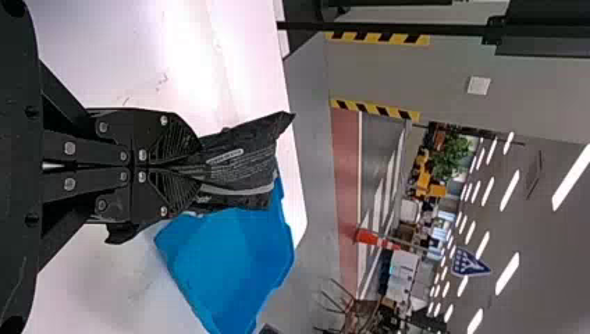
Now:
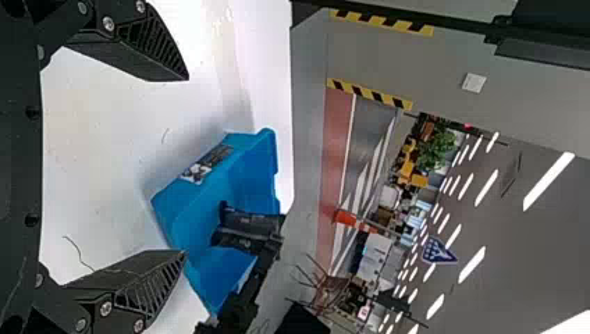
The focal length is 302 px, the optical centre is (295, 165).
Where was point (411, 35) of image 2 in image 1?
[408, 47]
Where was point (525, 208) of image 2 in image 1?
[554, 207]
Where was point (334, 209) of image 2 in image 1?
[354, 229]
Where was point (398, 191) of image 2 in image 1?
[418, 204]
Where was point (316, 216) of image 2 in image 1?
[336, 238]
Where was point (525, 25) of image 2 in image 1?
[521, 22]
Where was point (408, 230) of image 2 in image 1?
[434, 243]
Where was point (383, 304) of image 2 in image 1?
[418, 324]
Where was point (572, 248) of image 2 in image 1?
out of view
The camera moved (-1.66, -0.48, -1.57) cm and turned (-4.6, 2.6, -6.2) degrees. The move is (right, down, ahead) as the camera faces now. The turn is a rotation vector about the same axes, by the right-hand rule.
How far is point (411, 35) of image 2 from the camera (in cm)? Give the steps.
Same point in image 1: (408, 47)
Lens distortion: small
With the camera's turn undone = (408, 47) rotated by (4.6, -2.6, 6.2) degrees = (410, 33)
Disparity in y = 33 - 35 = -2 px, too small to triangulate
Depth ≈ 216.0 cm
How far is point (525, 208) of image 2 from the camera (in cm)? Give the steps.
Same point in image 1: (554, 207)
Lens distortion: small
With the camera's turn undone = (554, 207) rotated by (4.6, -2.6, 6.2) degrees = (524, 207)
Disparity in x = 524 - 525 = -1 px, too small to triangulate
Depth ≈ 433.8 cm
